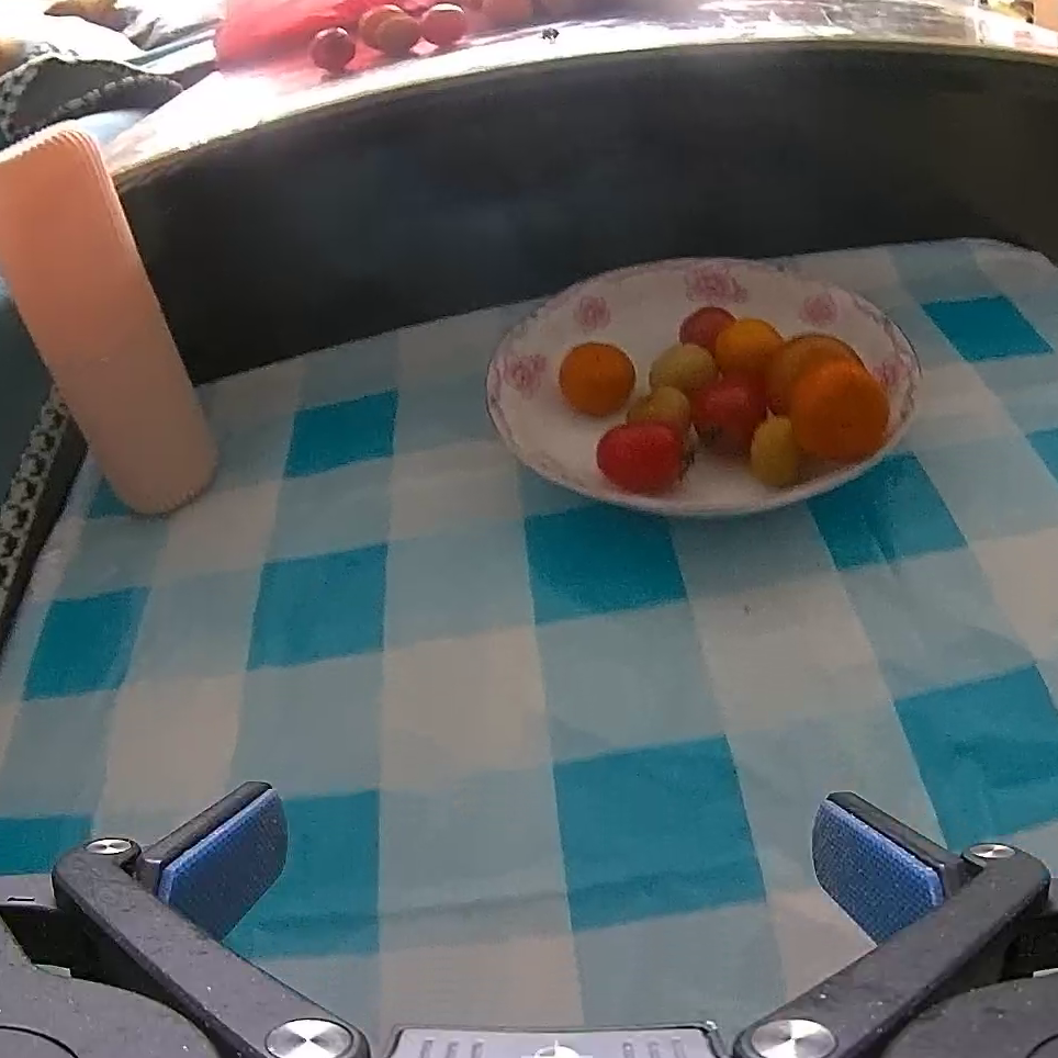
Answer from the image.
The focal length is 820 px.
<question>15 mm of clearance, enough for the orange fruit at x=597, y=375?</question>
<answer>nope</answer>
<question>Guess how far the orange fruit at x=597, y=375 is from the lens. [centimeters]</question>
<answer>33.8 cm</answer>
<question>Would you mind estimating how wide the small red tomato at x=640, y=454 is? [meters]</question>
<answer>0.033 m</answer>
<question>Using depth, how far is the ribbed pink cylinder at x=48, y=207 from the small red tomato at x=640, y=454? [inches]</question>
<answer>10.0 in</answer>
